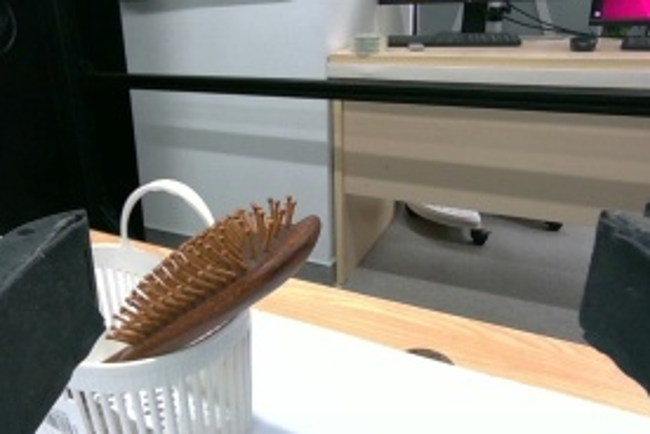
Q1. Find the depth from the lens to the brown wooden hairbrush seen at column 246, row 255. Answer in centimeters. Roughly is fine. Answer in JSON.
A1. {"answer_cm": 24}

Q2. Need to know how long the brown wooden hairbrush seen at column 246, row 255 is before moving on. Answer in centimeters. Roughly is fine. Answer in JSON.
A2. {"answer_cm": 11}

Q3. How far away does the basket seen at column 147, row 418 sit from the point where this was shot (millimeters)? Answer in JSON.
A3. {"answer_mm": 277}

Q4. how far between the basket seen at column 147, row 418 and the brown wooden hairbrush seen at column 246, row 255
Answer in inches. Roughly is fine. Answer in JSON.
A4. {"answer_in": 5}

